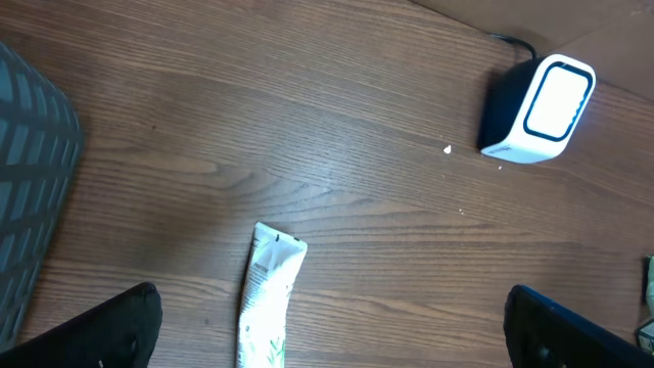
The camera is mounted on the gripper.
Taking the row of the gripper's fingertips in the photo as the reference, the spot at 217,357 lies below it.
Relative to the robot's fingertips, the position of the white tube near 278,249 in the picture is higher.
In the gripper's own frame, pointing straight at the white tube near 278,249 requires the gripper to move down.
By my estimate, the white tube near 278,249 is 13.2 in from the camera.
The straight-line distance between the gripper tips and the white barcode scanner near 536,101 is 15.7 in.
